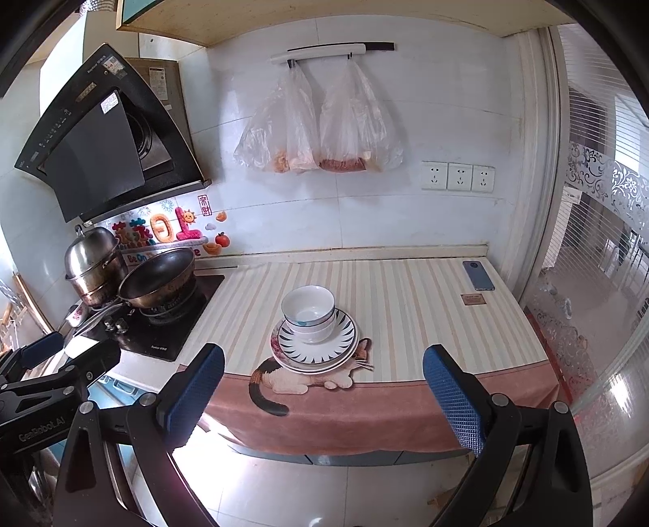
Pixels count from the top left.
Prompt: distance from camera to the striped cream table at <406, 300> in millimeters? Reply in plain English.
Response: Maybe 681 millimeters.

Prompt: For this photo, is the surface at <261, 289> or the surface at <329, 335> closer to the camera? Reply in plain English.
Response: That's the surface at <329, 335>.

Prompt: camera to the surface at <395, 454> distance pls
Measure in millimeters. Reply in plain English.
Response: About 686 millimeters.

Prompt: Nearer to camera: the surface at <279, 360>, or the surface at <221, 335>? Reply in plain English.
Response: I'd say the surface at <279, 360>.

